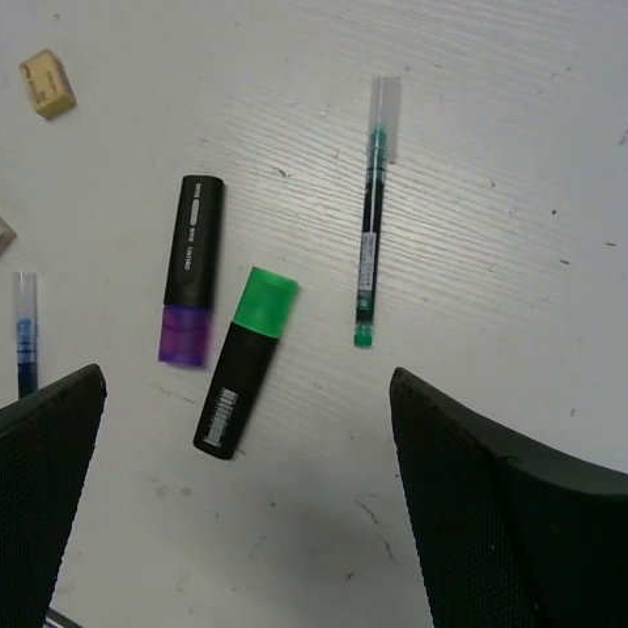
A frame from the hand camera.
Q1. How far away is the thin green pen seen at x=373, y=209 from the hand's fingertips? Measure in centimeters.
A1. 15.0

Q2. In this picture, the purple-capped highlighter seen at x=191, y=268 is left of the gripper or right?
A2. left

